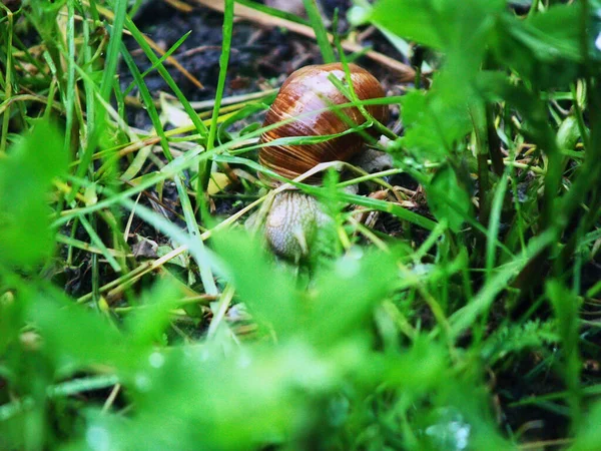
Of the surface at (x=168, y=105) and the surface at (x=478, y=21), the camera is farther from the surface at (x=168, y=105).
When the blade of grass at (x=177, y=177) and the surface at (x=376, y=164) are compared by camera distance, the farther is the surface at (x=376, y=164).
The distance between the lens and the brown spiral shell at (x=320, y=122) is 29.0 cm.
The camera sees the surface at (x=164, y=36) at a depth of 36.1 cm.
The actual distance between the blade of grass at (x=177, y=177) and the brown spiral shell at (x=320, y=122) is close to 5.5 cm.
Going straight from the surface at (x=164, y=36) to the surface at (x=478, y=21) covers 21.2 cm.
